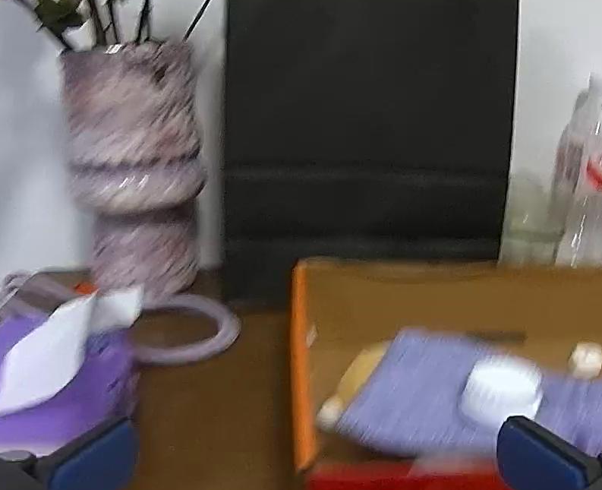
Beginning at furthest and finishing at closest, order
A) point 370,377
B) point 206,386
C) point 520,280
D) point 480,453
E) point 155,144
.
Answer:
point 155,144
point 520,280
point 206,386
point 370,377
point 480,453

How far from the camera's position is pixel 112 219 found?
1.679ft

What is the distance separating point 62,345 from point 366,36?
34.8 cm

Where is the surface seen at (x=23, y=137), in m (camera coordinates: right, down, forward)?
(-0.321, -0.128, 0.596)

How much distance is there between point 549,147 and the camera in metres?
0.60

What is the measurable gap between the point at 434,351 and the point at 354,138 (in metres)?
0.23

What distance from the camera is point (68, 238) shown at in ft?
2.08

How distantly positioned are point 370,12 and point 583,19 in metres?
0.28

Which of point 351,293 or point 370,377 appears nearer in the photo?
point 370,377

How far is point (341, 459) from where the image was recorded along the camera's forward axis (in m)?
0.31

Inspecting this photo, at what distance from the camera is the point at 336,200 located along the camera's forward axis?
501 mm

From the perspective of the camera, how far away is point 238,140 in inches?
18.91

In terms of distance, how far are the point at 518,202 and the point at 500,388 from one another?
380 millimetres

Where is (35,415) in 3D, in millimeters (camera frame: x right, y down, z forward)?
(-133, 83, 251)

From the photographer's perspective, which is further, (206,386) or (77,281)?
(77,281)

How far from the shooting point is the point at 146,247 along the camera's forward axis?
1.711 ft

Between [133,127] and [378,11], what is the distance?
0.759 ft

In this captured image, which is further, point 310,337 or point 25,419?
point 310,337

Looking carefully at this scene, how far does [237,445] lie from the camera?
0.34 meters

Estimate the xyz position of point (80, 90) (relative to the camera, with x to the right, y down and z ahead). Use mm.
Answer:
(-192, -136, 459)

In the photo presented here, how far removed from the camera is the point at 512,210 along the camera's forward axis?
596 millimetres

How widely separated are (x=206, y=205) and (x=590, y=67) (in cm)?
45.9

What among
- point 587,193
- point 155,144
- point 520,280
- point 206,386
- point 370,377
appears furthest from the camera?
point 587,193
